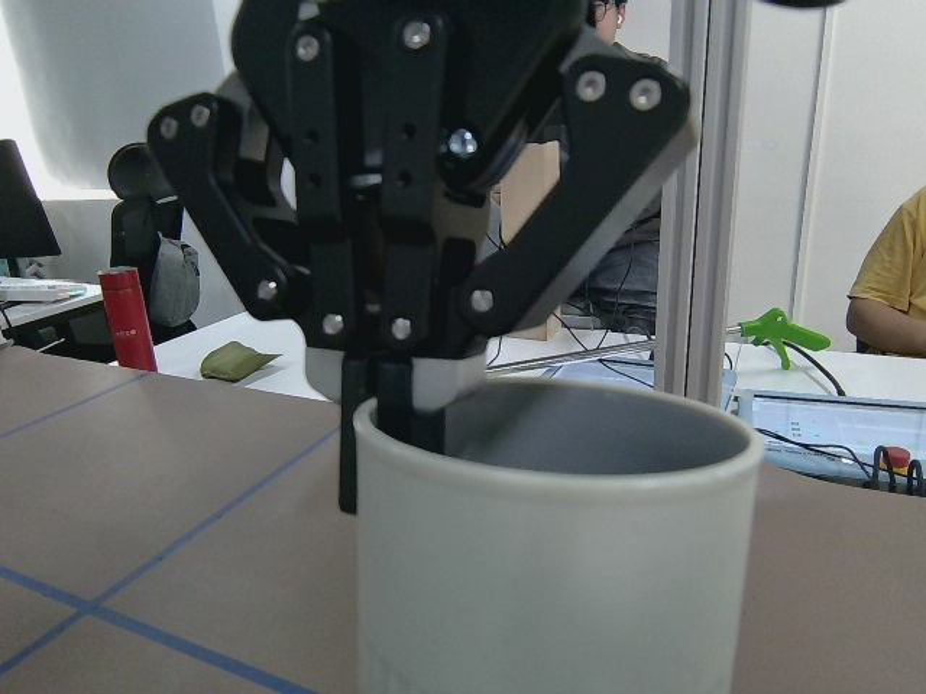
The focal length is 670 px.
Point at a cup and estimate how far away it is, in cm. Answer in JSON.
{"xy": [560, 555], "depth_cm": 11.6}
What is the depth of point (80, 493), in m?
0.703
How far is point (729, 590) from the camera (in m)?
0.130
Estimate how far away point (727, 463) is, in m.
0.119
